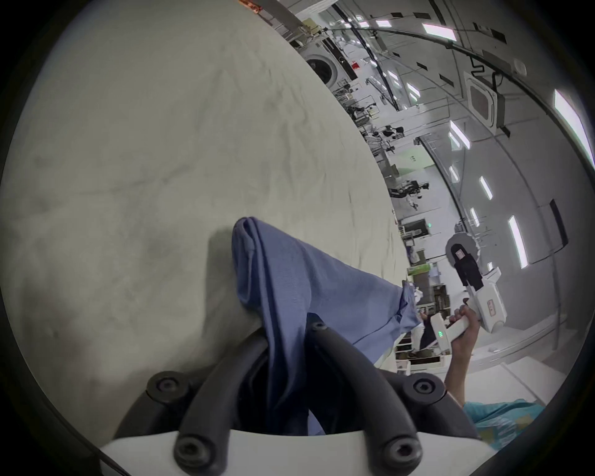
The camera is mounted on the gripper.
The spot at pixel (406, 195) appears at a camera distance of 4.0 metres.
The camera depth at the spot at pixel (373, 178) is 0.7 metres.
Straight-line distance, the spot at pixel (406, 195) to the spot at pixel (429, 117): 4.2 metres.
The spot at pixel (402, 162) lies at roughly 4.6 metres from the camera.
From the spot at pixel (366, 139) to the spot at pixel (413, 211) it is 2.5 metres.
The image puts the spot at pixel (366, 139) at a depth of 4.3 metres.
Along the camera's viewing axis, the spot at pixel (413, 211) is 4.4 metres out.
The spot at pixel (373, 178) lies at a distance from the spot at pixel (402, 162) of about 5.4 metres.
